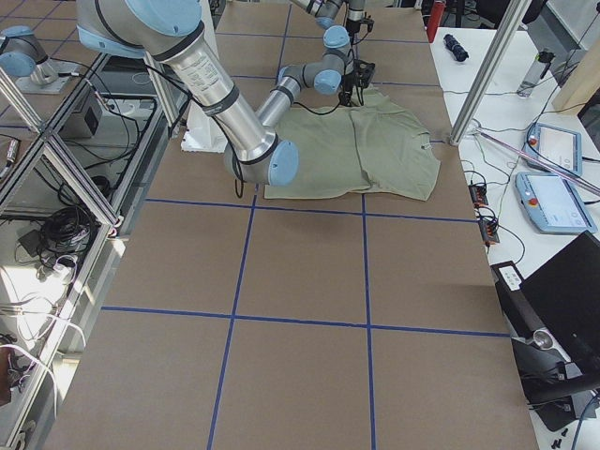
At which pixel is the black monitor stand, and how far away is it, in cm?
(549, 382), 97.5 cm
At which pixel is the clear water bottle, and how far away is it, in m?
(534, 74), 1.833 m
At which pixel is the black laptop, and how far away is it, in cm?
(558, 303), 89.5 cm
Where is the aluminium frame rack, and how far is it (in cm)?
(73, 181), 174.5 cm
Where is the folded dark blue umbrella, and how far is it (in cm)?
(457, 49), 200.4 cm
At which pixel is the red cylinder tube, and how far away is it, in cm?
(435, 17), 197.5 cm
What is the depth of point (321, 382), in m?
0.920
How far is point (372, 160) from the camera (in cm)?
138.5
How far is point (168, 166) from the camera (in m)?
1.363
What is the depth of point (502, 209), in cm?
137.1
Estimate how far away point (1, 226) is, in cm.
205.2
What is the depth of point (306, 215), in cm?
123.4
